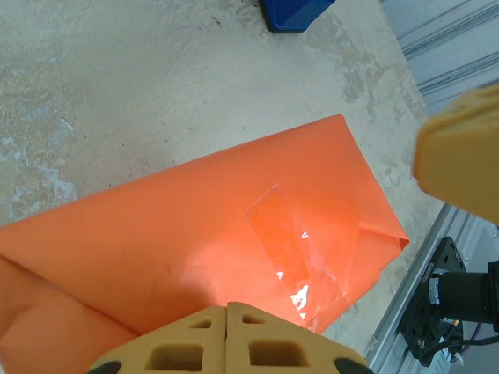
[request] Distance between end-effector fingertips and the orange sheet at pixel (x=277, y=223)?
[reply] 35 millimeters.
